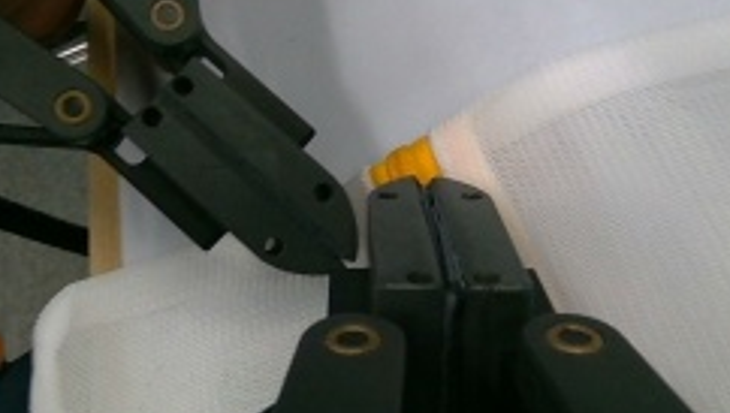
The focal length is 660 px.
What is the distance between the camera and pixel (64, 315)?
0.134 m
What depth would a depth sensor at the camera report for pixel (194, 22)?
0.101 m
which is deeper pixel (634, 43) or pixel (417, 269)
Pixel (634, 43)
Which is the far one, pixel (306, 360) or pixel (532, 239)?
Pixel (532, 239)
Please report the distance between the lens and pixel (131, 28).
0.102 m
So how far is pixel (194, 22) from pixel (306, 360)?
0.061 m
